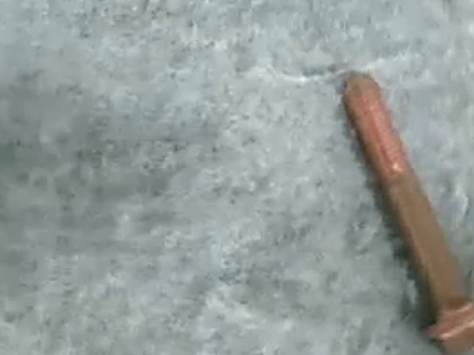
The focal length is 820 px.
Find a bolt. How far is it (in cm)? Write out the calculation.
Location: (413, 212)
Edges: (342, 88), (472, 347)
Size in pixels = √((472 - 342)² + (347 - 88)²) = 290 px
Physical size ≈ 7.3 cm
Distance = focal length · physical size / size in pixels = 820 · 7.3 / 290 = 20.6 cm
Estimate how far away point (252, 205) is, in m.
0.205
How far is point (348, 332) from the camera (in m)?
0.206
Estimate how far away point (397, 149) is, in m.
0.204
